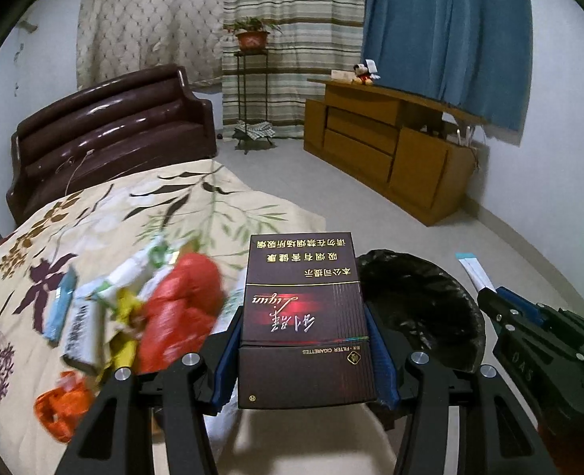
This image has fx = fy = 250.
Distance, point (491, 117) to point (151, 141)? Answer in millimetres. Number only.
2398
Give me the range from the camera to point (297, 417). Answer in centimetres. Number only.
11.5
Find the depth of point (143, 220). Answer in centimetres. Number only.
27.0
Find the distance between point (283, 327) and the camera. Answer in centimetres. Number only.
9.7
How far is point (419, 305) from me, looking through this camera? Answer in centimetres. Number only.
36.0
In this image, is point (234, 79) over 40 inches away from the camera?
yes
